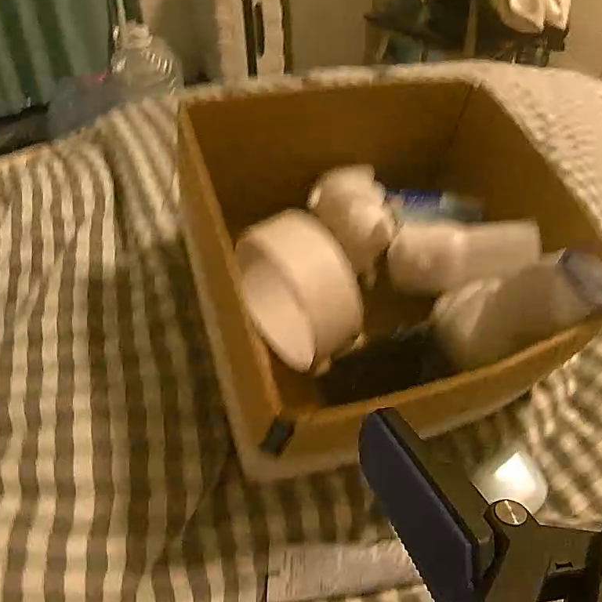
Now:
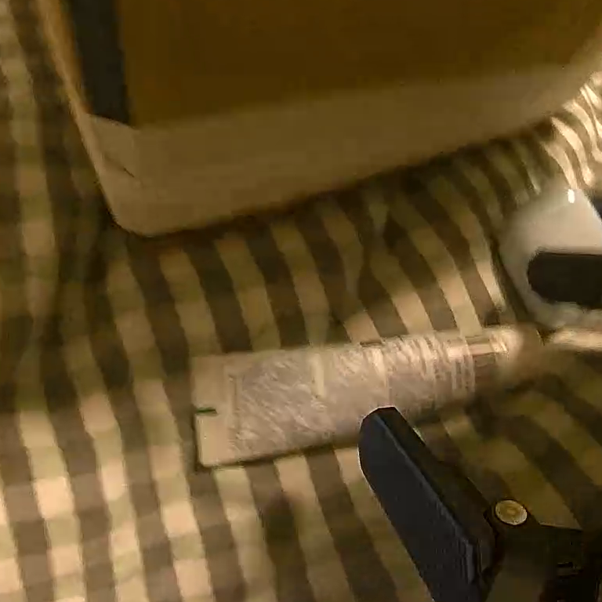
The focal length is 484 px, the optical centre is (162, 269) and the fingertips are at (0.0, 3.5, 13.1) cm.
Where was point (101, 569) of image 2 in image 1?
out of view
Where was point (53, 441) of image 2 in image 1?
[187, 583]
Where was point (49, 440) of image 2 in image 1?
[185, 583]
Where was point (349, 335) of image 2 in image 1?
[360, 538]
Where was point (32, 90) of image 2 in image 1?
[187, 362]
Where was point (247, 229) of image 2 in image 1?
[312, 475]
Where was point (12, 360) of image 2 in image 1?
[171, 539]
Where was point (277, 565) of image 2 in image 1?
out of view
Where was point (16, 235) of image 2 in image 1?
[179, 468]
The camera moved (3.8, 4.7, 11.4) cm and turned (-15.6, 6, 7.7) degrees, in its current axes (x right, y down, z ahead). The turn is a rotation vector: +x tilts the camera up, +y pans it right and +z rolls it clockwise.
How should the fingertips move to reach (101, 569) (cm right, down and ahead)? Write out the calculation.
In image 1: out of view, so can't triangulate
Depth by eye ≈ 11.7 cm
Right of the camera ≈ -1.7 cm
Down from the camera ≈ 8.5 cm
Offset = (right, down, depth) − fingertips = (-1.7, 8.5, 11.7) − (0.0, 3.5, 13.1) = (-1.7, 5.0, -1.4) cm
Would the fingertips close on that exact spot? no
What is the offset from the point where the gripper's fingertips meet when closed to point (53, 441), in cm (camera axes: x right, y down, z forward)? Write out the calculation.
In image 1: (187, 583)
Lens distortion: too large to triangulate
Depth by eye ≈ 13.1 cm
Right of the camera ≈ -3.1 cm
Down from the camera ≈ 5.0 cm
Offset = (right, down, depth) − fingertips = (-3.1, 5.0, 13.1) − (0.0, 3.5, 13.1) = (-3.1, 1.5, 0.0) cm
Would the fingertips close on that exact spot? maybe
